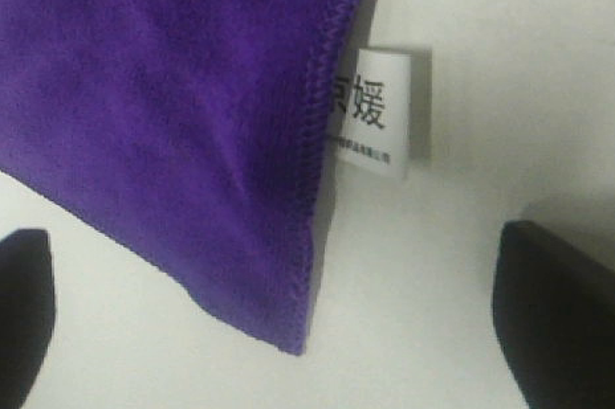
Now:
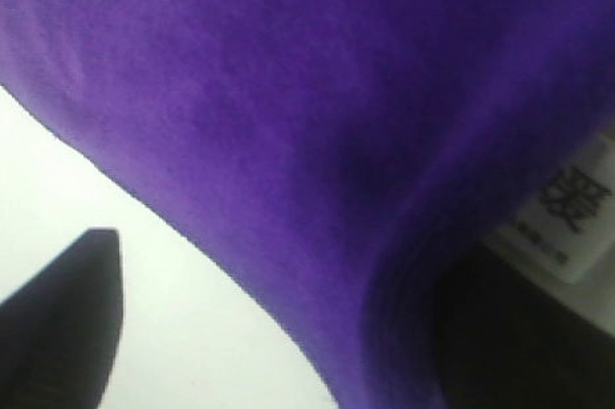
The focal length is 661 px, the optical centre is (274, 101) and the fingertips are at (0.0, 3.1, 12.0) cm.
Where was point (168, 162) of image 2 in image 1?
[24, 128]
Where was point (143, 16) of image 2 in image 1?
[2, 9]
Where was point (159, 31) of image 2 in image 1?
[12, 17]
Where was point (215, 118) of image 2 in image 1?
[53, 79]
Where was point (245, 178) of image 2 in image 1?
[79, 124]
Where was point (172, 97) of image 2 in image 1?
[26, 72]
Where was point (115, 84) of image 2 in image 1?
out of view
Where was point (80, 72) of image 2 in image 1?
out of view
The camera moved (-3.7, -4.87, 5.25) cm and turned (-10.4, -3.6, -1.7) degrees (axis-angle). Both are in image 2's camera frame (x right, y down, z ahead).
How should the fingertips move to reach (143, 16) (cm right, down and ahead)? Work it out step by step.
Match in image 1: (2, 9)
Lens distortion: small
Without the rotation = (2, 9) rotated by (10.4, 3.6, 1.7) degrees = (44, -122)
Parallax in y = -122 - 16 = -138 px
Pixels from centre = -122 - 101 = -223 px
Depth = (focal length * move down - pixels from centre * move ahead) / parallax = (661 * (-4.87) - (-223) * 5.25) / (-138) = (-3219.07 - (-1170.75)) / (-138) = -2048.32 / (-138) = 14.8 cm
Right of the camera = (x - centre x) * depth / focal length = (143 - 274) * 14.8 / 661 = -2.9 cm
Down from the camera = (y - centre y) * depth / focal length = (16 - 101) * 14.8 / 661 = -1.9 cm
From the fingertips = (right, down, depth) - fingertips = (-2.9, -1.9, 14.8) - (0.0, 3.1, 12.0) = (-2.9, -5.0, 2.8) cm
If I closed now, would that point be between the fingertips? no
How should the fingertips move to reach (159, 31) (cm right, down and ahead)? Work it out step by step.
Match in image 1: (12, 17)
Lens distortion: small
Without the rotation = (12, 17) rotated by (10.4, 3.6, 1.7) degrees = (54, -113)
Parallax in y = -113 - 31 = -144 px
Pixels from centre = -113 - 101 = -214 px
Depth = (focal length * move down - pixels from centre * move ahead) / parallax = (661 * (-4.87) - (-214) * 5.25) / (-144) = (-3219.07 - (-1123.5)) / (-144) = -2095.57 / (-144) = 14.6 cm
Right of the camera = (x - centre x) * depth / focal length = (159 - 274) * 14.6 / 661 = -2.5 cm
Down from the camera = (y - centre y) * depth / focal length = (31 - 101) * 14.6 / 661 = -1.5 cm
From the fingertips = (right, down, depth) - fingertips = (-2.5, -1.5, 14.6) - (0.0, 3.1, 12.0) = (-2.5, -4.6, 2.6) cm
If I closed now, would that point be between the fingertips? no
